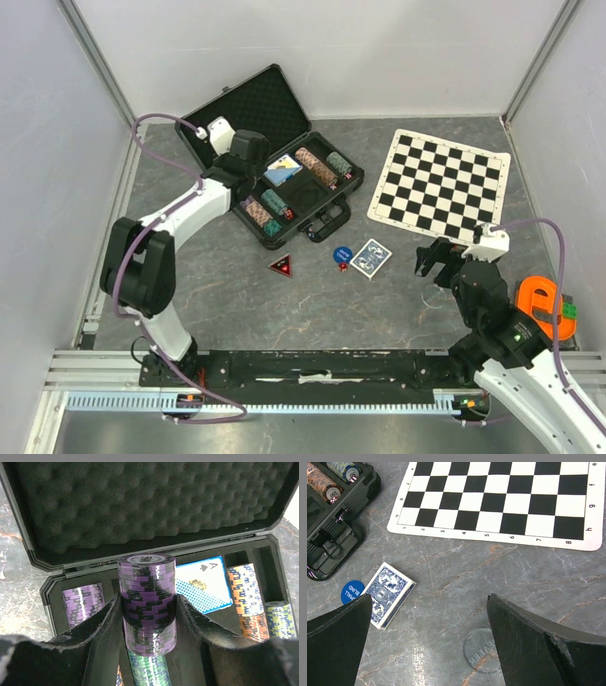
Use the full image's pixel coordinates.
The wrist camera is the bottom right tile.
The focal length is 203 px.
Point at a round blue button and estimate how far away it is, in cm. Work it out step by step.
Position in the image: (351, 591)
Edges: (340, 596), (363, 584)
Size in the image = √((363 − 340)² + (596 − 584)²) = 26 px
True size ≈ 4.8 cm
Depth = focal length × true size ÷ size in the image = 203 × 4.8 ÷ 26 = 37.5 cm
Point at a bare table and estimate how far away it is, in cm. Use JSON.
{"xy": [523, 578], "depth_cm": 28.2}
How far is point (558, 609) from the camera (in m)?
0.26
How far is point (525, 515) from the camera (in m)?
0.31
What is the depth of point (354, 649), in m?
0.11
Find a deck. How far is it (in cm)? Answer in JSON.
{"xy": [388, 595], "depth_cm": 31.7}
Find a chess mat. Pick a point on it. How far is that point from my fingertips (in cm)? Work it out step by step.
Where the fingertips would meet: pixel (428, 597), depth ≈ 15.0 cm
Chess mat: pixel (500, 504), depth ≈ 32.7 cm
Ahead = object depth − fingertip depth = 32.7 − 15.0 = 17.7 cm
Right of the fingertips ≈ 11.4 cm
Down from the fingertips ≈ -13.2 cm
Straight-line distance = √(ahead² + right² + down²) = √(17.7² + 11.4² + (-13.2)²) = 24.8 cm
